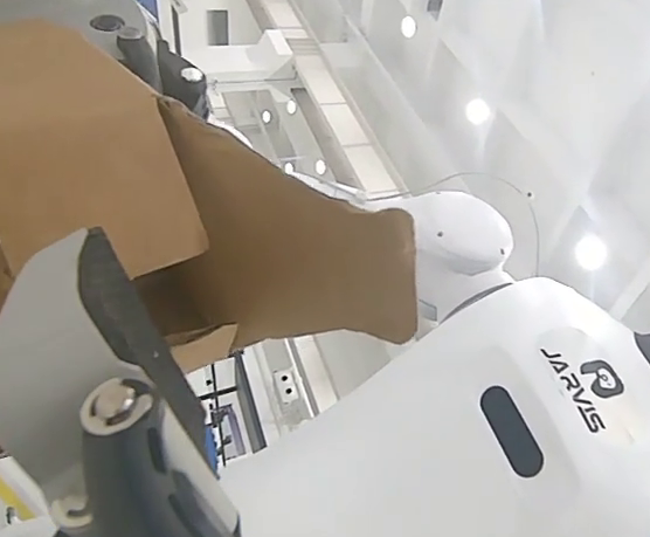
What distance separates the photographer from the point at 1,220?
0.122m

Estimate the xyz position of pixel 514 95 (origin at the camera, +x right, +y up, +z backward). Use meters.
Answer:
(1.796, 1.666, -5.095)

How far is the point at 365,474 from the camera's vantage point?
41.6 cm

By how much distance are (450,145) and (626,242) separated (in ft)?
7.399

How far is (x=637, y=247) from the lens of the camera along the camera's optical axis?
4461 mm

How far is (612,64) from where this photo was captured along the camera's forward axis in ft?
13.591

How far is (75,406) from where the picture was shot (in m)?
0.093

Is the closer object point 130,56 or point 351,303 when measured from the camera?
point 351,303

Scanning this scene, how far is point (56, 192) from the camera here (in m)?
0.127

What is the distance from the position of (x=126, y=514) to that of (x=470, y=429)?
363mm

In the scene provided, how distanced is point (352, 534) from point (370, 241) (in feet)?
1.086

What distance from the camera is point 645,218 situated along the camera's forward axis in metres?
4.323

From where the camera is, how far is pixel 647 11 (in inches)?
149.09

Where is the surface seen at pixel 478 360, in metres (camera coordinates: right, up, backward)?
(0.118, -0.072, -0.424)

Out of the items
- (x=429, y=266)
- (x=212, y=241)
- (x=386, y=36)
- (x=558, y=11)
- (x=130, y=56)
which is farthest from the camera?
(x=386, y=36)

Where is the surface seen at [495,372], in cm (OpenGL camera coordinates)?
(12.7, -7.9, -41.3)

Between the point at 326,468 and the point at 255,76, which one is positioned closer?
the point at 326,468

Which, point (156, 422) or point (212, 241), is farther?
point (212, 241)

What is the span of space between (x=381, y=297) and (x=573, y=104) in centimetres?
513.2

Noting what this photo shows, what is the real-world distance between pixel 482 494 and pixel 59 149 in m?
0.347

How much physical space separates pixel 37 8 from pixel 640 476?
1.361 feet

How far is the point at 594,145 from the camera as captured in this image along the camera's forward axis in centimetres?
449.3

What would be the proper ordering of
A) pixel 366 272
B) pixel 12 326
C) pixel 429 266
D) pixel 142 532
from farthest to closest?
pixel 429 266, pixel 366 272, pixel 12 326, pixel 142 532
